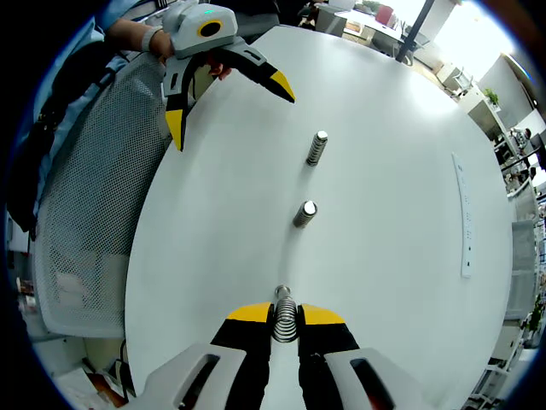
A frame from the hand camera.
1. Distance of the point at (252, 104) from camera < 35 cm? (yes/no)
yes
2. Camera-to-point at (294, 294) range in centimetres? Reply in plain English.
Its depth is about 19.6 cm.
3. Guess how far the point at (241, 304) is from the lens. Answer in centimetres. Reply in plain English.
I'd say 18.9 cm.
